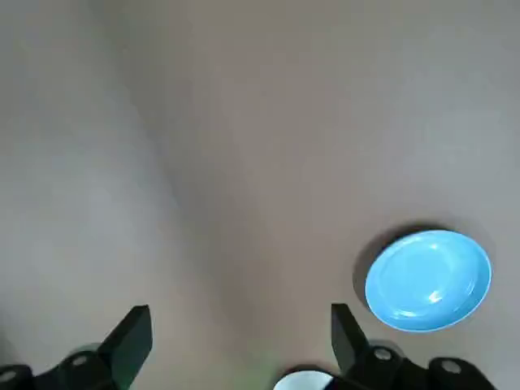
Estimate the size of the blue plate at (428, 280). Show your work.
Real size ≈ 20.0 cm
Edges: (366, 281), (490, 281)
Size in the image = 490 − 366 = 124 px
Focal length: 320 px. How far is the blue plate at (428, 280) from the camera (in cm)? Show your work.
Distance from the camera = focal length × real size / size in the image = 320 × 20.0 / 124 = 51.6 cm
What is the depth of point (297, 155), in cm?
46.3
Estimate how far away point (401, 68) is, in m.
0.413
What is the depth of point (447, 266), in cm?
51.5
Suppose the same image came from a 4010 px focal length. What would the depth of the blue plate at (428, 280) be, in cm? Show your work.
Distance from the camera = focal length × real size / size in the image = 4010 × 20.0 / 124 = 646.8 cm
